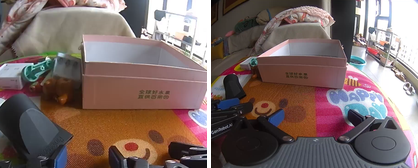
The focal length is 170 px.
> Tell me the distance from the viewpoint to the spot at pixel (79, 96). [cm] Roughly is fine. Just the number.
26
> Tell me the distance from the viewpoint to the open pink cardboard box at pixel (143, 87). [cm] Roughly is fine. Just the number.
23
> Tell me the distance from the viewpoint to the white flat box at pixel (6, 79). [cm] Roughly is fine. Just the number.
26
